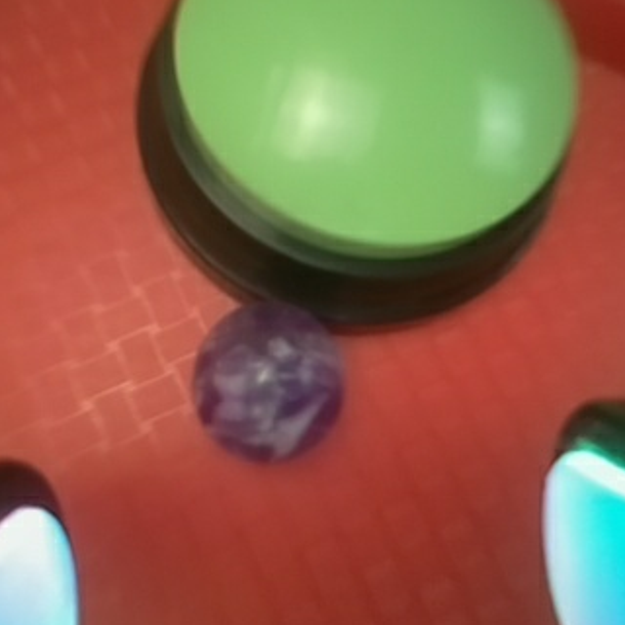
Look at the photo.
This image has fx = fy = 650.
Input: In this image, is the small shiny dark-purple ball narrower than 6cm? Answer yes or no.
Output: yes
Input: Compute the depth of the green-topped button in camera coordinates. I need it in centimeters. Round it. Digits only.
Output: 10
